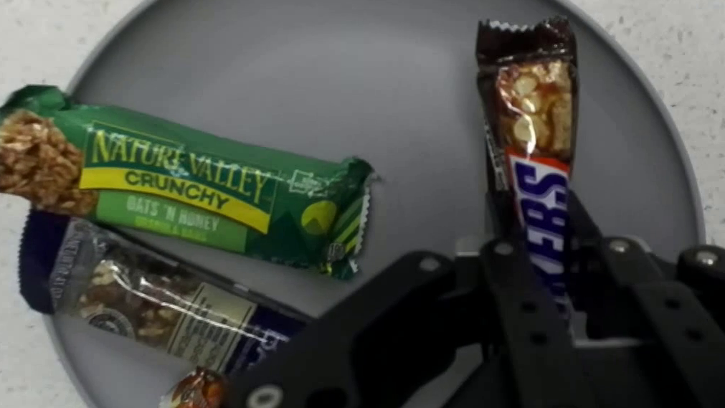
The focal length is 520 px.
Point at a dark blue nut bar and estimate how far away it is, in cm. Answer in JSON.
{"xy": [168, 308], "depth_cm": 20.4}
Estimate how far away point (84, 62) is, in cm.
18.6
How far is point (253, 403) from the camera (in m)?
0.080
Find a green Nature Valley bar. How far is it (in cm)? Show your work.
Position in the image: (188, 183)
Edge pixels: (160, 233), (186, 126)
Size in pixels = √((186 - 160)² + (233 - 126)²) = 110 px
Physical size ≈ 4.0 cm
Distance from the camera = focal length · physical size / size in pixels = 520 · 4.0 / 110 = 18.9 cm
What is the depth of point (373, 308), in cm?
10.4
